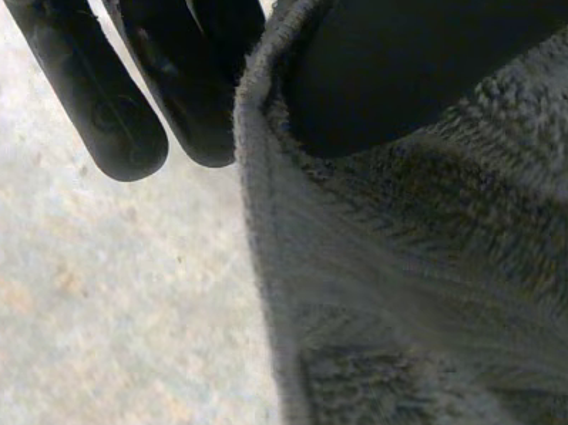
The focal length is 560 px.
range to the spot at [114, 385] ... 702 millimeters
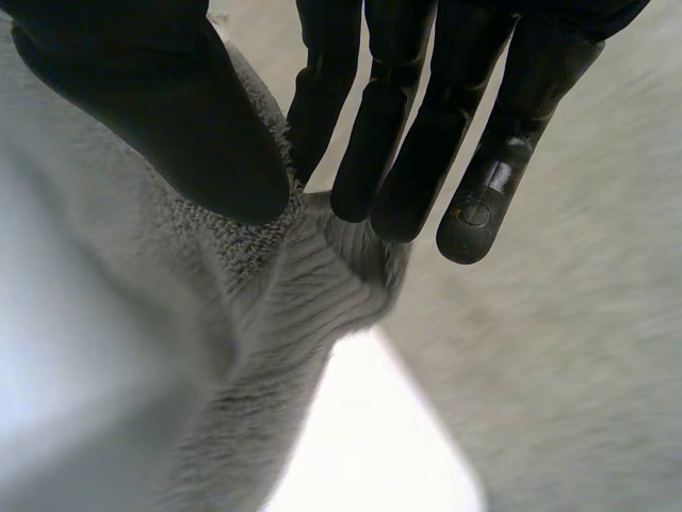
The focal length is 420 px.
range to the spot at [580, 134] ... 582 millimeters
